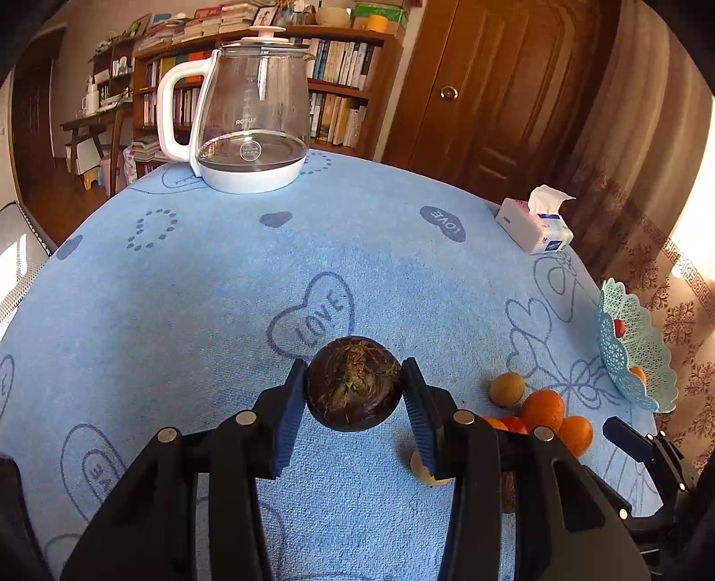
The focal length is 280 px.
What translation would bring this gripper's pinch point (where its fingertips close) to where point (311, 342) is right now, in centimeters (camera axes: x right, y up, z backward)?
(-2.9, 0.3, -5.0)

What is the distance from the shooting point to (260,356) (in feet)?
0.540

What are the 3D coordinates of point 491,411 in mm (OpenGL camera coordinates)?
(100, -85, -171)

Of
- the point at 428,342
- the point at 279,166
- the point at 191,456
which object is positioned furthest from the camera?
the point at 279,166

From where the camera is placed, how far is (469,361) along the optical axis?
0.199m

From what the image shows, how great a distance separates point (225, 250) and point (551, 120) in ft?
4.389

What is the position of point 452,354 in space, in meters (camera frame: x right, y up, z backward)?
(0.075, -0.046, -0.200)

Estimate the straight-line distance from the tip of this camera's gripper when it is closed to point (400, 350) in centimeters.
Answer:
7.1

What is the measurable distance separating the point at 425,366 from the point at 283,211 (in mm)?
205

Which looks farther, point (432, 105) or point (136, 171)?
point (136, 171)

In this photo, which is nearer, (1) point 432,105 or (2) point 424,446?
(2) point 424,446

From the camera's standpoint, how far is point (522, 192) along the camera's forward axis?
104.8cm

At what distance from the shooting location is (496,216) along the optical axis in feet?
1.334

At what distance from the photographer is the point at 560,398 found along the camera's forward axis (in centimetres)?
15.0

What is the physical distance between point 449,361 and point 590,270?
951 millimetres

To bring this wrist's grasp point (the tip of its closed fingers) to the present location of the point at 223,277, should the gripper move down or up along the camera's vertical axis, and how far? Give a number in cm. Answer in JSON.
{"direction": "up", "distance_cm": 4.8}

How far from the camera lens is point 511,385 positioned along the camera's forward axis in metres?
0.167

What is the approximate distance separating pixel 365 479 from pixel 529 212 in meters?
0.402

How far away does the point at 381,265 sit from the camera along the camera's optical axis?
248 millimetres

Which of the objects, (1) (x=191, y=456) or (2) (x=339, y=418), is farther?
(2) (x=339, y=418)

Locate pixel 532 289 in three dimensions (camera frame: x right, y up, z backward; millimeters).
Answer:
(215, 7, -284)

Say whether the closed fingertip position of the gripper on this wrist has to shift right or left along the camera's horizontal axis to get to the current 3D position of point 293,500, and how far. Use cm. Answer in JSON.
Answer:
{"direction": "left", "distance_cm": 3.2}

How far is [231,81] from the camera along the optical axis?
209 mm

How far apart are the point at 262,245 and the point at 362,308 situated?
104 mm

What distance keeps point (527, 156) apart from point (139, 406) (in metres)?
1.404

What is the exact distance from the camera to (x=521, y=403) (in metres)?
0.178

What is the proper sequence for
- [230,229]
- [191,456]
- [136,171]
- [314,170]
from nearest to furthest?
[191,456] → [230,229] → [314,170] → [136,171]
